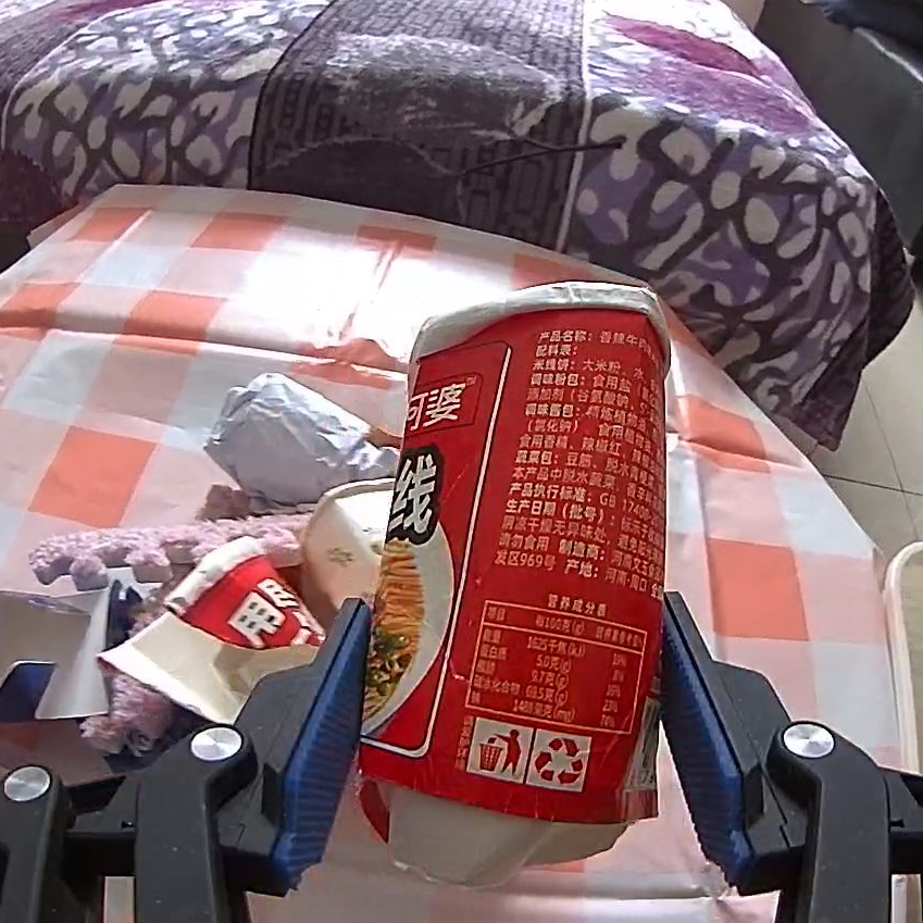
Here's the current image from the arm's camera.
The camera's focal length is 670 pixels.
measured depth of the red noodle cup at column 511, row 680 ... 92mm.
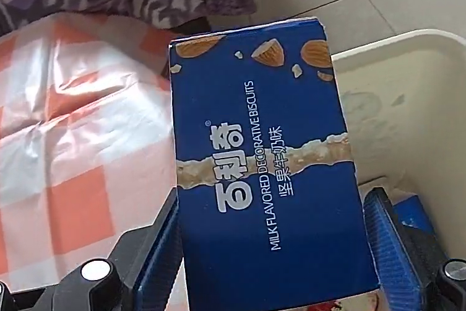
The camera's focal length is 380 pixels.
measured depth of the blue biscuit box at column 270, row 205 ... 106mm.
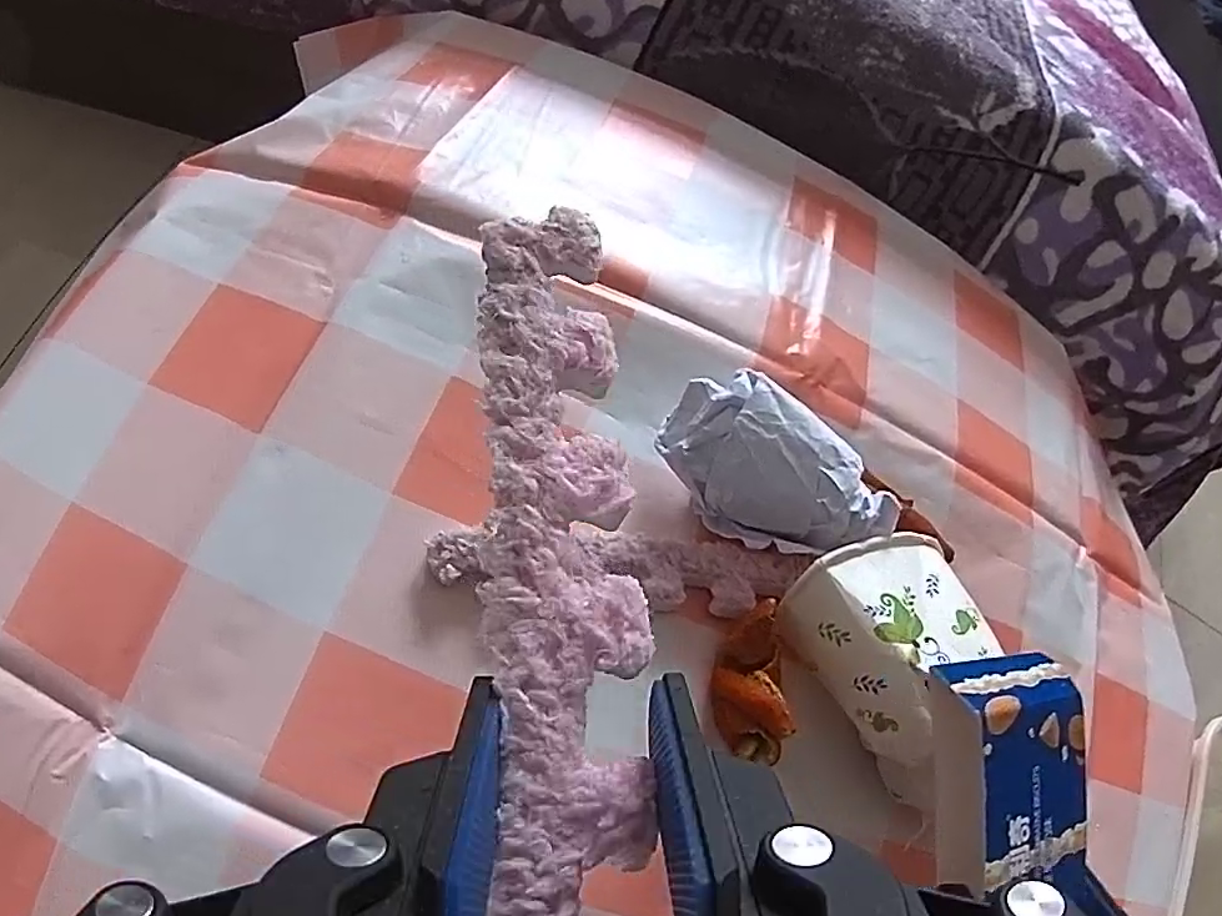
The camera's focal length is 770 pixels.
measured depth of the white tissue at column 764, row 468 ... 271mm.
